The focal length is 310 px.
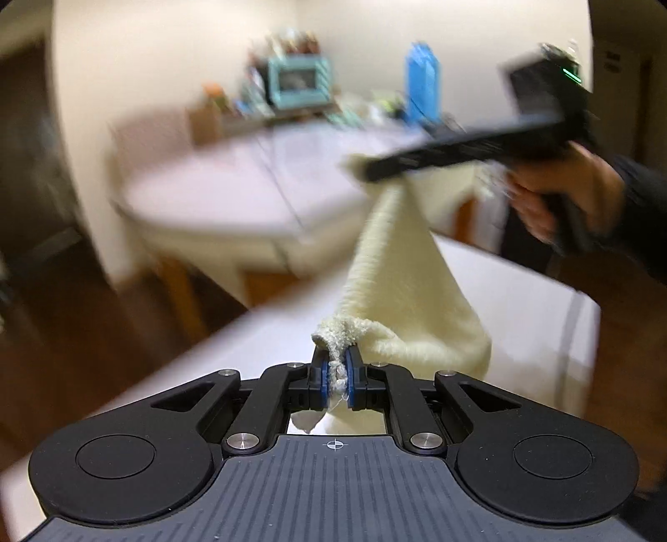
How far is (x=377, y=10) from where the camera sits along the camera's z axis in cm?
128.9

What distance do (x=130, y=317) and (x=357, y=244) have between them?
1433 millimetres

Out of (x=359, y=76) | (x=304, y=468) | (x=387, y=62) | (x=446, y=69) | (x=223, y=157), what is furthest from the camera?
(x=359, y=76)

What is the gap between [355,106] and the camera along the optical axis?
1210 millimetres

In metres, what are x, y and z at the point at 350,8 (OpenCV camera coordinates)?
(0.102, -1.604, 1.367)

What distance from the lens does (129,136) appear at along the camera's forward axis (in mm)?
1212

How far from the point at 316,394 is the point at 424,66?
1176mm

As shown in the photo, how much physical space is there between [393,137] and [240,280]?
75.6 cm

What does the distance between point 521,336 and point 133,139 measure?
171.9 cm

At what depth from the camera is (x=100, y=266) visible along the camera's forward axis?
185.0 cm

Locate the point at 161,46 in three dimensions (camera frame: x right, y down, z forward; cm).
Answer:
(-94.7, -125.9, 117.4)

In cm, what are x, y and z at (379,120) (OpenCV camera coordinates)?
(17.6, -59.4, 108.7)

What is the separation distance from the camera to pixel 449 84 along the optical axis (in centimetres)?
123.6

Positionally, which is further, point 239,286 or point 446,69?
point 446,69

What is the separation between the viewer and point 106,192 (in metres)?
1.34

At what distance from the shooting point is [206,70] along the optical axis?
1424 millimetres

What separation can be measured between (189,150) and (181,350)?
3.484 ft

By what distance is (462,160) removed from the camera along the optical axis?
0.20 meters

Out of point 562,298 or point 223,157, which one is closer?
point 562,298

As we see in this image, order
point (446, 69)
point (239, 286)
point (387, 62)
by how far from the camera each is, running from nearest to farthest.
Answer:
point (239, 286), point (446, 69), point (387, 62)

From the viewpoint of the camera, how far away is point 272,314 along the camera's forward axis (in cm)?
41.3

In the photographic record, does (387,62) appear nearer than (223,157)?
No
